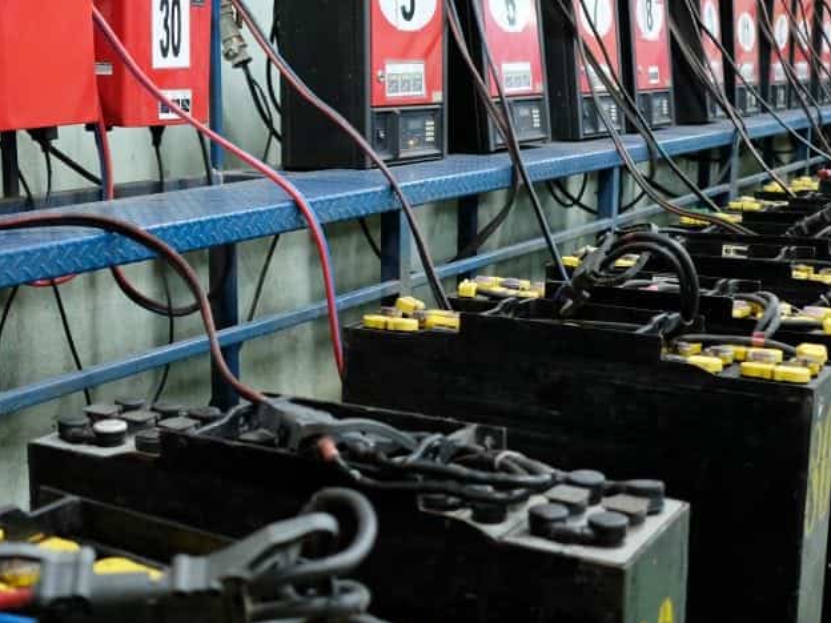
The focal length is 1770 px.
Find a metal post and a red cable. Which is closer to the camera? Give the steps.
Metal post: at (221, 252), depth: about 389.6 cm
Red cable: at (249, 163), depth: about 318.6 cm
Depths: 318.6 < 389.6
Answer: red cable
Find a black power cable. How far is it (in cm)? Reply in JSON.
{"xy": [500, 87], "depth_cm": 400.2}
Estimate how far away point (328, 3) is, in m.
3.835
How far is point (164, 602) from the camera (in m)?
1.634
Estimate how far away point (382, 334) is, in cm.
251.3
